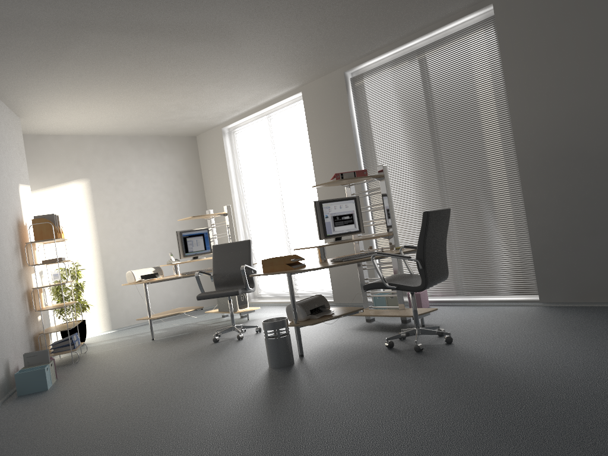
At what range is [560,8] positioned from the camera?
181 inches

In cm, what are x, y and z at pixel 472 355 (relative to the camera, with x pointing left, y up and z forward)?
(-118, -89, 368)

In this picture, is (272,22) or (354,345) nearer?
(354,345)

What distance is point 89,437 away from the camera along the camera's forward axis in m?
3.17

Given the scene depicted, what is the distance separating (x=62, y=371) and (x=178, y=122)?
4.11m

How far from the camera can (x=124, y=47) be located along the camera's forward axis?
16.2 feet

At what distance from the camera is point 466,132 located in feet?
17.9

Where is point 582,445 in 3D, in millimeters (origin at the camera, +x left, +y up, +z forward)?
(-1127, -879, 2133)

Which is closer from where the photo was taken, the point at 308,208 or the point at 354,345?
the point at 354,345

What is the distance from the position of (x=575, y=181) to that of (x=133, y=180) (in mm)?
6326

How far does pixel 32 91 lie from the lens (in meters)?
5.72

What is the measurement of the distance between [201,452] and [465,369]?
1.72m

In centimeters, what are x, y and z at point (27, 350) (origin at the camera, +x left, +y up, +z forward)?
(285, -127, 543)

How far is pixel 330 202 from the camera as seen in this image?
504 cm

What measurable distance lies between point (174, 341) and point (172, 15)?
3.62 metres

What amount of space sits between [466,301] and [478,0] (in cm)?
302

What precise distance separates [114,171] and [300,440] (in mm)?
6569

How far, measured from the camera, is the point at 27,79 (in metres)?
5.35

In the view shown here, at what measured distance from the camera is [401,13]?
16.8 feet

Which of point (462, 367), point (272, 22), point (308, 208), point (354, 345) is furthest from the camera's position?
point (308, 208)

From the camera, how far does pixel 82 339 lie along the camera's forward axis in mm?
7021

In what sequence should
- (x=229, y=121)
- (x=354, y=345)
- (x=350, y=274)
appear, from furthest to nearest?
(x=229, y=121)
(x=350, y=274)
(x=354, y=345)

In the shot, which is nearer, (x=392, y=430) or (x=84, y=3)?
(x=392, y=430)
